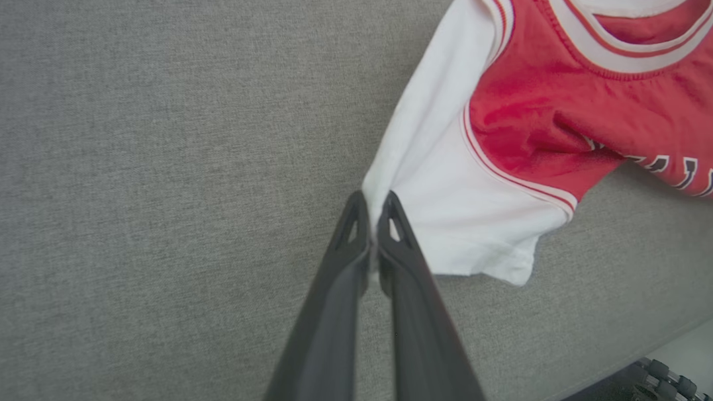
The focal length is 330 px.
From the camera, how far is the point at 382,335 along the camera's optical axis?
0.576 feet

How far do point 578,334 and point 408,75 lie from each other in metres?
0.198

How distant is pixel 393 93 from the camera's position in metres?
0.194

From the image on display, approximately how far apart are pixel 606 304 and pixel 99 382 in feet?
0.953

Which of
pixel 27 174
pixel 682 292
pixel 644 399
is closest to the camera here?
pixel 27 174

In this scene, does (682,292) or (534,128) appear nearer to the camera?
(534,128)

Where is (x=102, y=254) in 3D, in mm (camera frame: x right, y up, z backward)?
(-119, -25, -150)

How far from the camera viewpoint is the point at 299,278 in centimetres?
16.9

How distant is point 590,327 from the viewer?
0.684 feet

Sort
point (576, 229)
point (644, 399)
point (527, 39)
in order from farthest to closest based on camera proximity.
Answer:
point (644, 399) → point (576, 229) → point (527, 39)

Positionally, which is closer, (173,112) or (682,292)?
(173,112)

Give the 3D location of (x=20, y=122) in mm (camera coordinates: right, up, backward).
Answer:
(-166, 38, -151)

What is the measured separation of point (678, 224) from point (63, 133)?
402mm

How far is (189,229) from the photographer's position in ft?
0.524

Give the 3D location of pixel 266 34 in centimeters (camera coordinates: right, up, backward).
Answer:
(-5.4, 9.9, -18.5)

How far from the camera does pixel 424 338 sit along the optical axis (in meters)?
0.063

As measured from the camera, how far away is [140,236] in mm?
155

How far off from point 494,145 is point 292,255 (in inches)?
5.10

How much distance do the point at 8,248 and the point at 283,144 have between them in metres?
0.134

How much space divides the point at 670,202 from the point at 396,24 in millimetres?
246

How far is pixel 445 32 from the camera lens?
0.133m

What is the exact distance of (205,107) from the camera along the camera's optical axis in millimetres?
170

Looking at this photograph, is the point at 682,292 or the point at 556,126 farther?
the point at 682,292
